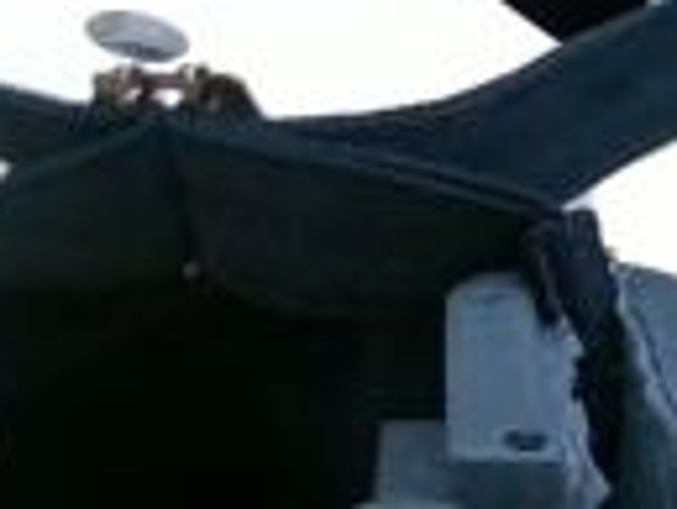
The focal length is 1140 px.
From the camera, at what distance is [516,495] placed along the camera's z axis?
78mm

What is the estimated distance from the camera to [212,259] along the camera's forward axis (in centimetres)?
13.7

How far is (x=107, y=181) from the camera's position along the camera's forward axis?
129 millimetres

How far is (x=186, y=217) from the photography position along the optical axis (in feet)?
0.435

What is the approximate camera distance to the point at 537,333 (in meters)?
0.097

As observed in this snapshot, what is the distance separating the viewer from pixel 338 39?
59.9 centimetres

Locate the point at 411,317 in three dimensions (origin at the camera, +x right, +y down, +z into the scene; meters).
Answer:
(0.009, 0.007, 0.134)

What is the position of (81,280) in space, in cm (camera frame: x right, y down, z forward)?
(-3.0, 0.3, 13.9)

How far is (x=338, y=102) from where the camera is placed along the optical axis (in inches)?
21.35

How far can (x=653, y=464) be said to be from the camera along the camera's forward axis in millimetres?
82

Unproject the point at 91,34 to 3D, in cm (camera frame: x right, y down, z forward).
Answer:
(-11.0, -10.0, 53.5)

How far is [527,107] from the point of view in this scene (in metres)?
0.128
